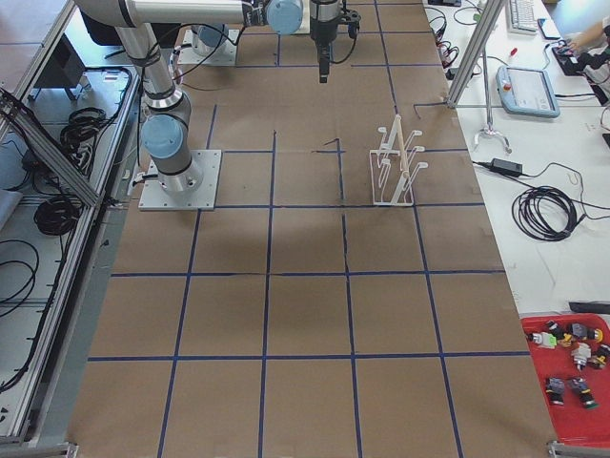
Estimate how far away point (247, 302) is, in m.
1.018
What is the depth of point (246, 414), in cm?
87.8
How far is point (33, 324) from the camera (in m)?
1.638
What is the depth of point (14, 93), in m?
1.427
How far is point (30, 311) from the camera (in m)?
1.682
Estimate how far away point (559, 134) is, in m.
1.430
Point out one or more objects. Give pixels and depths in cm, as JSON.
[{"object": "black power adapter", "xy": [498, 164], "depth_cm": 132.9}, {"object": "blue teach pendant", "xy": [523, 90], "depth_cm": 151.5}, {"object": "coiled black cable", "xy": [544, 212], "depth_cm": 123.8}, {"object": "white wire cup rack", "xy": [395, 169], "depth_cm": 123.7}, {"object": "metal grabber tool", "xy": [490, 130], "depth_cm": 143.2}, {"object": "aluminium frame post", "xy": [488, 18], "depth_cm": 110.1}]
